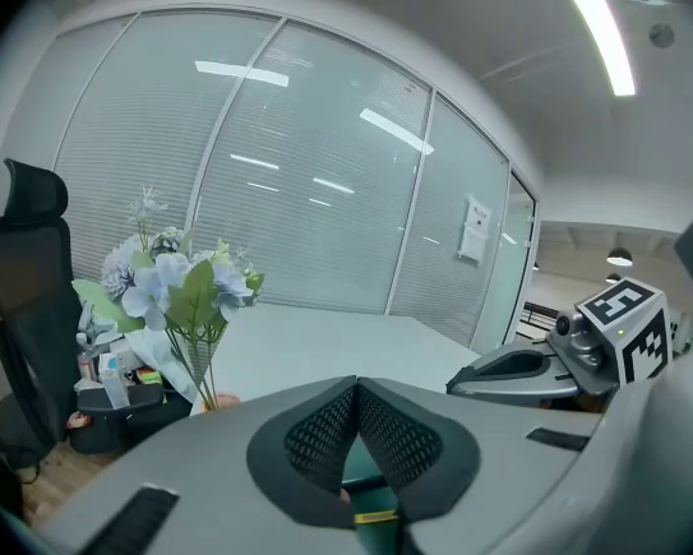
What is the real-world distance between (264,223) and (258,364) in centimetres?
63.8

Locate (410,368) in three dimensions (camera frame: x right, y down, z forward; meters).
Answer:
(0.206, 0.299, 0.575)

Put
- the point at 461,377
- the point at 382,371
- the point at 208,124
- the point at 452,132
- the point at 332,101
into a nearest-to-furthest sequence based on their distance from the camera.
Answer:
the point at 461,377 → the point at 382,371 → the point at 208,124 → the point at 332,101 → the point at 452,132

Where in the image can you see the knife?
[375,517]

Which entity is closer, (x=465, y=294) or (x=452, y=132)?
(x=452, y=132)

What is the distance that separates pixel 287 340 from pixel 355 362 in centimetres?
22.9

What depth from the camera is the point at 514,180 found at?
156.7cm

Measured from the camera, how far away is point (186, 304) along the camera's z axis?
0.382ft

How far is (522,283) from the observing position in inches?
75.85

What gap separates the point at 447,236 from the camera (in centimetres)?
125.9

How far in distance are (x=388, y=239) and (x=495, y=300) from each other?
1589 millimetres

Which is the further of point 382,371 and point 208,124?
point 208,124

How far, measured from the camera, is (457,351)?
769 mm

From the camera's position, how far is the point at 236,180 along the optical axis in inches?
30.25

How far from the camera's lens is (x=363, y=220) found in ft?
3.313

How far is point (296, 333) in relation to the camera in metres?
0.667

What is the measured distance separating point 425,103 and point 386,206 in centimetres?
87.0

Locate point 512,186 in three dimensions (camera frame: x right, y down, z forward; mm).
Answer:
(1804, -1009, 1563)
